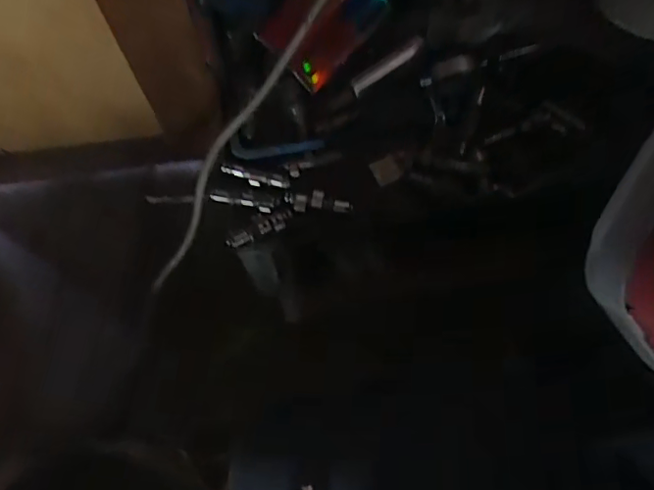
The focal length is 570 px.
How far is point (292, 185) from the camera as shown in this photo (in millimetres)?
607

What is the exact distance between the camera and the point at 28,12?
72.9 cm

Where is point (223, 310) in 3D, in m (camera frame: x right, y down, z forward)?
(-0.191, 0.120, 1.041)

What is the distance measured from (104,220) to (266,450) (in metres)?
0.56

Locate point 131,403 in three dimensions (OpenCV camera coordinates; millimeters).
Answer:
(-369, 300, 1072)

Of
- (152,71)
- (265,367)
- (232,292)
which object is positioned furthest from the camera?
(265,367)

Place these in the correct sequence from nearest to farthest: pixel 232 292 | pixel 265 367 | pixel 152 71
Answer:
pixel 152 71 → pixel 232 292 → pixel 265 367

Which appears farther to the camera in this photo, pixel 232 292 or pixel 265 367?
pixel 265 367

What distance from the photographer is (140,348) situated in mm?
1090

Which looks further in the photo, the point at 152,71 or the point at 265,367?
the point at 265,367

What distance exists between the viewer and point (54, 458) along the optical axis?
718mm

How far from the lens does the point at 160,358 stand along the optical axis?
3.612ft

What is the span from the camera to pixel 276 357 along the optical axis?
1105mm

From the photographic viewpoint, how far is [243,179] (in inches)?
23.42

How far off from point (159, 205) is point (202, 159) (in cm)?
14.2

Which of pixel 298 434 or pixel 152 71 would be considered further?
pixel 298 434

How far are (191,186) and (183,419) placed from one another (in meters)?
0.45

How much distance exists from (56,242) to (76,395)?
30.4 centimetres

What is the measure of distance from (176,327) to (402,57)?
67.8 centimetres

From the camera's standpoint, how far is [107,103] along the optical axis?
91.0cm

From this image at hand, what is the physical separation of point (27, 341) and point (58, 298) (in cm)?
9.2

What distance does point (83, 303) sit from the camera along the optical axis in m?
1.05

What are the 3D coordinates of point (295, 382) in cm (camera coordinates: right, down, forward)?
(-6.2, 27.3, 112.5)
